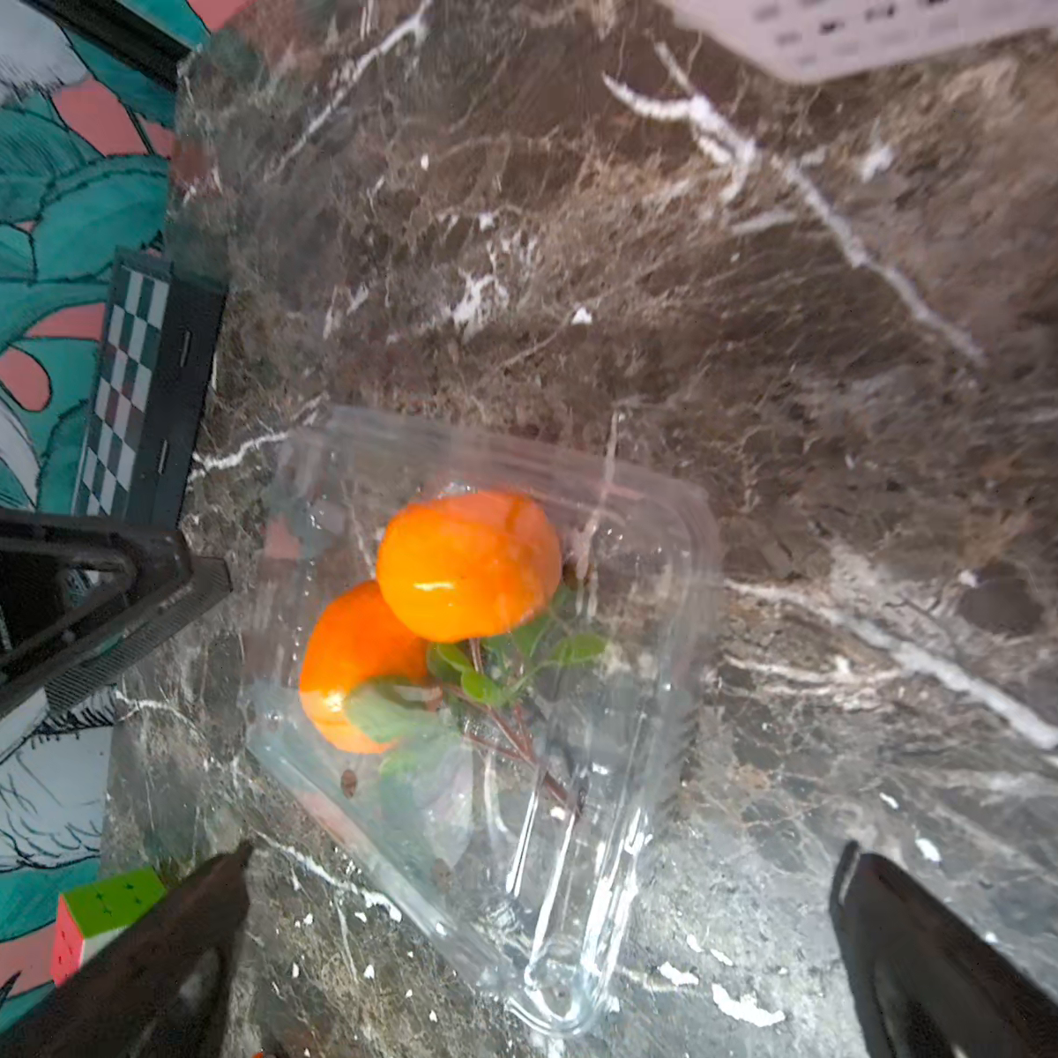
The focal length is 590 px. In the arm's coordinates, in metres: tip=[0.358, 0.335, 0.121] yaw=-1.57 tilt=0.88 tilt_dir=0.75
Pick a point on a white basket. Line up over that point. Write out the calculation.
White basket: at (809, 41)
Going straight down, the gripper lands at: (769, 768)
Gap right in the image ≈ 0.031 m
Gap up in the image ≈ 0.177 m
Image right, in the arm's axes = (cos(yaw), sin(yaw)) = (cos(-1.57), sin(-1.57)) = (0.001, -1.000)
Image up, in the arm's axes = (-sin(yaw), cos(yaw)) = (1.000, 0.001)
Move = gap right × image right + gap up × image up = 0.031 × (0.001, -1.000) + 0.177 × (1.000, 0.001) = (0.177, -0.031) m
New position = tip + move = (0.358, 0.335) + (0.177, -0.031) = (0.535, 0.304) m
Length of the move = √(0.177² + (-0.031)²) = 0.180 m
Lined up already (within 0.02 m)? 0.180 ≥ 0.02, so no
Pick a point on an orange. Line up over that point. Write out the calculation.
Orange: at (469, 553)
Going straight down, the gripper lands at: (769, 768)
Gap right in the image ≈ -0.066 m
Gap up in the image ≈ 0.059 m
Image right, in the arm's axes = (cos(yaw), sin(yaw)) = (cos(-1.57), sin(-1.57)) = (0.001, -1.000)
Image up, in the arm's axes = (-sin(yaw), cos(yaw)) = (1.000, 0.001)
Move = gap right × image right + gap up × image up = -0.066 × (0.001, -1.000) + 0.059 × (1.000, 0.001) = (0.059, 0.066) m
New position = tip + move = (0.358, 0.335) + (0.059, 0.066) = (0.417, 0.401) m
Length of the move = √(0.059² + 0.066²) = 0.089 m
Lined up already (within 0.02 m)? 0.089 ≥ 0.02, so no
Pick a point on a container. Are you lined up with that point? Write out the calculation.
Container: at (498, 839)
Going straight down, the gripper lands at: (769, 768)
Gap right in the image ≈ -0.109 m
Gap up in the image ≈ -0.041 m
Image right, in the arm's axes = (cos(yaw), sin(yaw)) = (cos(-1.57), sin(-1.57)) = (0.001, -1.000)
Image up, in the arm's axes = (-sin(yaw), cos(yaw)) = (1.000, 0.001)
Move = gap right × image right + gap up × image up = -0.109 × (0.001, -1.000) + (-0.041) × (1.000, 0.001) = (-0.041, 0.109) m
New position = tip + move = (0.358, 0.335) + (-0.041, 0.109) = (0.317, 0.444) m
Length of the move = √((-0.041)² + 0.109²) = 0.116 m
Lined up (within 0.02 m)? 0.116 ≥ 0.02, so no
